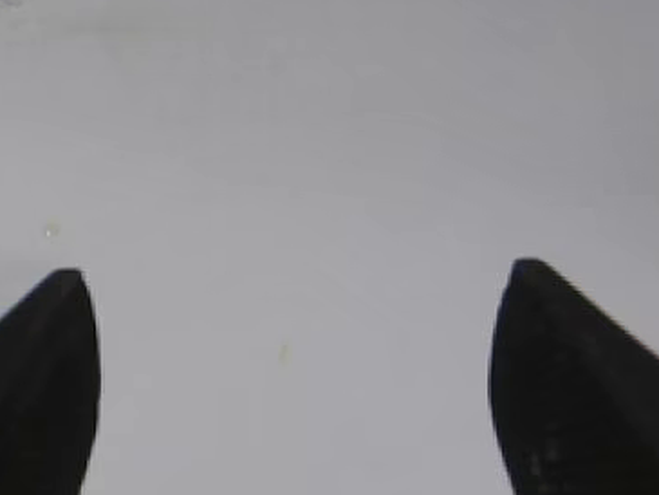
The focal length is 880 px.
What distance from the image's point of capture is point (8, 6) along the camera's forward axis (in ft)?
1.37

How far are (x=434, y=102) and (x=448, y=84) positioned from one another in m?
0.01

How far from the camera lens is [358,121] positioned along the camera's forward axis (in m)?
0.41

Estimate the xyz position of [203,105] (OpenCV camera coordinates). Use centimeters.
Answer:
(-5.8, -6.5, 40.2)

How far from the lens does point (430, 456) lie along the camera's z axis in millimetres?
331

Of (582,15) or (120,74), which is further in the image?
(582,15)

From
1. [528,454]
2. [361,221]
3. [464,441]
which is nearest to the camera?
[528,454]

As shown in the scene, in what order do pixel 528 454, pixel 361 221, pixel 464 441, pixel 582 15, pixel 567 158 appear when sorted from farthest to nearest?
pixel 582 15
pixel 567 158
pixel 361 221
pixel 464 441
pixel 528 454

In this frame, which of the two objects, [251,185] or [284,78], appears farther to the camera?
[284,78]

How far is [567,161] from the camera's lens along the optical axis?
0.41 metres

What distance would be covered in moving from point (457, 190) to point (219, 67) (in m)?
0.13

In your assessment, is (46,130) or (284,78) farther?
(284,78)

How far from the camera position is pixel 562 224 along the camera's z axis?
1.290 ft

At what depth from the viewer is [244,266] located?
0.36 metres

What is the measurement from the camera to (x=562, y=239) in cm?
38.9

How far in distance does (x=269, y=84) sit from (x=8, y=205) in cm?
13.0

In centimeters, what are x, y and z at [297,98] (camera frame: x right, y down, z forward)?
(-1.5, -7.0, 41.1)

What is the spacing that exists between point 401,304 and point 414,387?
0.04 meters

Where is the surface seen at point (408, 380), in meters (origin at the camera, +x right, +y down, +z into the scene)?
(0.030, 0.050, 0.345)

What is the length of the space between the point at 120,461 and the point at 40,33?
0.691 ft

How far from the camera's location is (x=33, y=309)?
104 mm

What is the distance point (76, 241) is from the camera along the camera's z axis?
1.171ft

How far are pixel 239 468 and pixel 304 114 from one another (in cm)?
16.4
